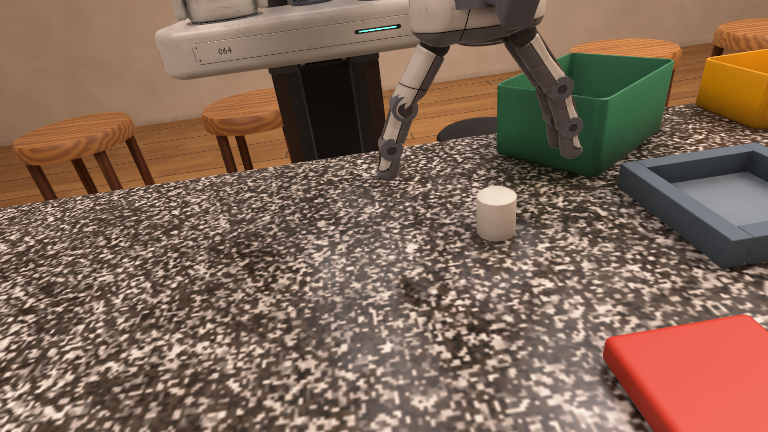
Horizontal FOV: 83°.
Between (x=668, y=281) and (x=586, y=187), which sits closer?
(x=668, y=281)

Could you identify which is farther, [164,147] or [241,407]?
[164,147]

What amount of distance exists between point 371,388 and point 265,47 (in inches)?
28.63

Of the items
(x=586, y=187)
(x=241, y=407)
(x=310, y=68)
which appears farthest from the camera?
(x=310, y=68)

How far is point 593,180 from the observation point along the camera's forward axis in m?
0.428

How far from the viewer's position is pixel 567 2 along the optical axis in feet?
13.288

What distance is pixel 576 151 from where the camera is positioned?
0.352 meters

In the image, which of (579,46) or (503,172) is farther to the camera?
(579,46)

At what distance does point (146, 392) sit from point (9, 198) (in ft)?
12.001

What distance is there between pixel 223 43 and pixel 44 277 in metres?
0.552

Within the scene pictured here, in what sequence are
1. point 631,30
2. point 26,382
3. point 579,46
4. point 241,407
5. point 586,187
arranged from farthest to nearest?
1. point 631,30
2. point 579,46
3. point 586,187
4. point 26,382
5. point 241,407

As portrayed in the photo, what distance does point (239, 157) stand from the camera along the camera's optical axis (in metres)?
3.165

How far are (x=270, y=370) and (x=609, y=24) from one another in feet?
16.081

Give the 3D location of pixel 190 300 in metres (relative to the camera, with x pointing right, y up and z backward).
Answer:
(-0.150, -0.066, -0.341)

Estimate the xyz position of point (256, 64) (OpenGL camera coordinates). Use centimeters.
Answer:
(-24.1, 28.6, -82.8)

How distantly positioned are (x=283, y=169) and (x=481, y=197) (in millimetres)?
279

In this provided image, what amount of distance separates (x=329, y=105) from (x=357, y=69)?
114 millimetres

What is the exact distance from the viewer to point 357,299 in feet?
1.047

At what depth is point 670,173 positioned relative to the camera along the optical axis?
396 millimetres

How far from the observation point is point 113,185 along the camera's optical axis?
1.794 metres

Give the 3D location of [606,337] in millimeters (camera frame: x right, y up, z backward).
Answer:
(134, -73, -264)

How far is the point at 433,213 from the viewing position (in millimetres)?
410

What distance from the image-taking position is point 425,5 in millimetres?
289
